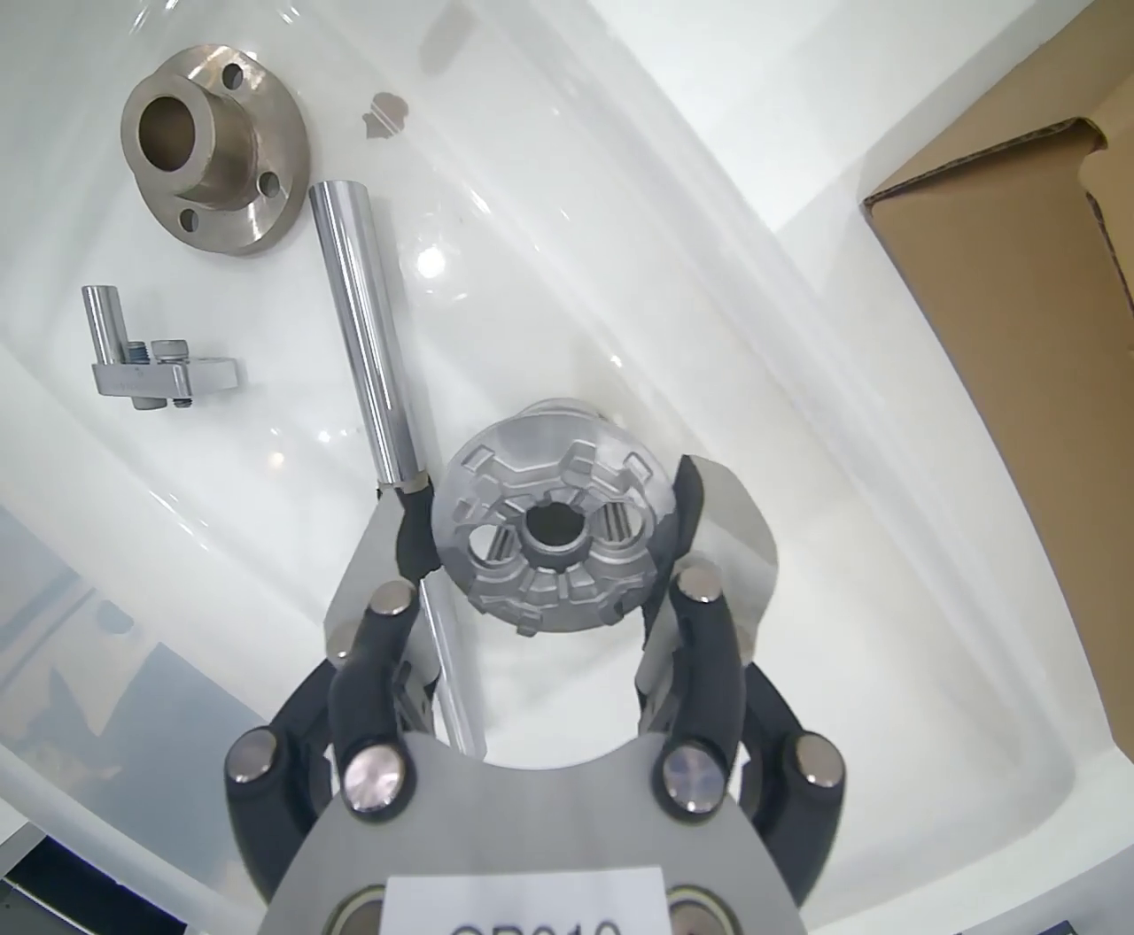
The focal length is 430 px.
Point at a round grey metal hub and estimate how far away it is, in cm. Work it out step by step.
Location: (553, 511)
Edge pixels: (456, 454), (650, 587)
Apparent size = √((650 − 456)² + (587 − 454)²) = 235 px
Actual size ≈ 5.9 cm
Depth = focal length × actual size / apparent size = 430 × 5.9 / 235 = 10.8 cm
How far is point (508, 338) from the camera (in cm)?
15.6
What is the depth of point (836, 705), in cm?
19.6
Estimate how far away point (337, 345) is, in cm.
16.0
